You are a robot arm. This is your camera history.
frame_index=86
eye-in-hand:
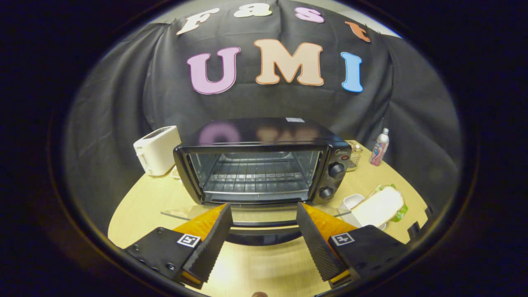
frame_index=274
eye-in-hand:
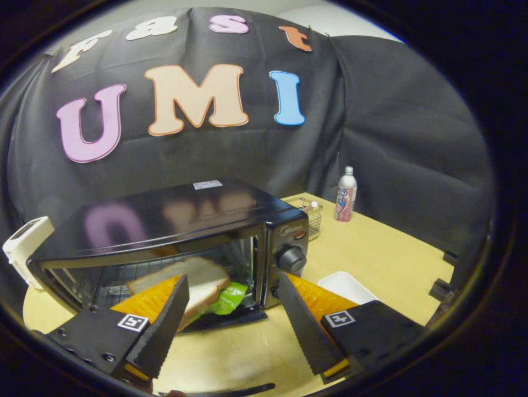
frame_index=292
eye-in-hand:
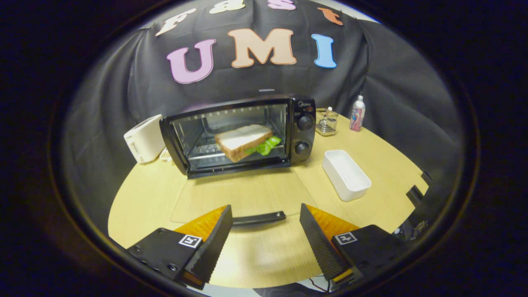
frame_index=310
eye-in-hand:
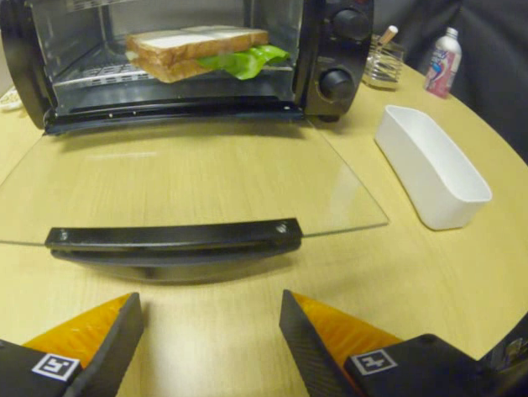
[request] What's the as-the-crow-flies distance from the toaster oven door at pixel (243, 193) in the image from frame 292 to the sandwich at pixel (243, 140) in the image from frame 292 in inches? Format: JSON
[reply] {"answer_in": 5.1}
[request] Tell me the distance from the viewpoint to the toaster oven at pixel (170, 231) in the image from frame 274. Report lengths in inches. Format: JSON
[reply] {"answer_in": 5.6}
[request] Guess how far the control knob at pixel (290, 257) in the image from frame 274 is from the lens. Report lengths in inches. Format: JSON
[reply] {"answer_in": 6.9}
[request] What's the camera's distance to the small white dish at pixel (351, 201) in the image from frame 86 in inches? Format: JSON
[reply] {"answer_in": 11.1}
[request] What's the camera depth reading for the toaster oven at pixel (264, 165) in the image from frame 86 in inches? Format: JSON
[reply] {"answer_in": 15.7}
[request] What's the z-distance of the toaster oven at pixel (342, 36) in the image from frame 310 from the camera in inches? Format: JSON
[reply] {"answer_in": 7.9}
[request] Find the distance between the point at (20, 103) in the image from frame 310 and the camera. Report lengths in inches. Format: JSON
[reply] {"answer_in": 10.2}
